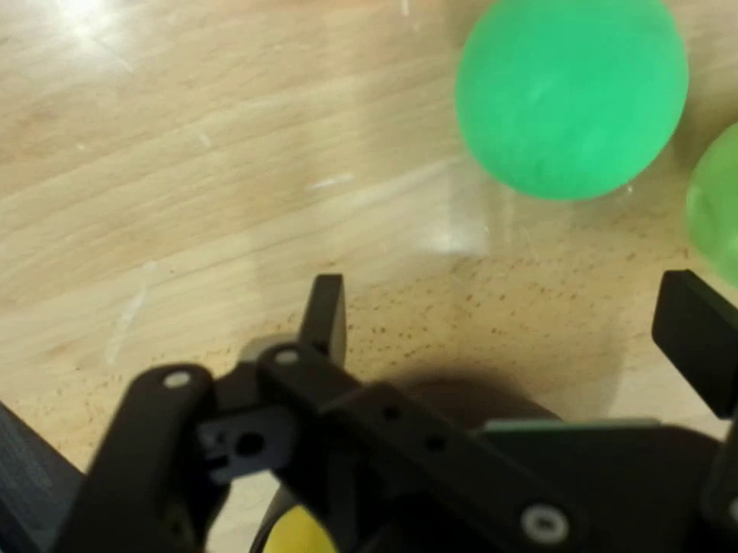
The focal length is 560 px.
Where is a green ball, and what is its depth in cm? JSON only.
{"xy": [574, 67], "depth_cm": 13.1}
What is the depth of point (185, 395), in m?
0.098
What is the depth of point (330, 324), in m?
0.127
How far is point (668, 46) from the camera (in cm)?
13.2
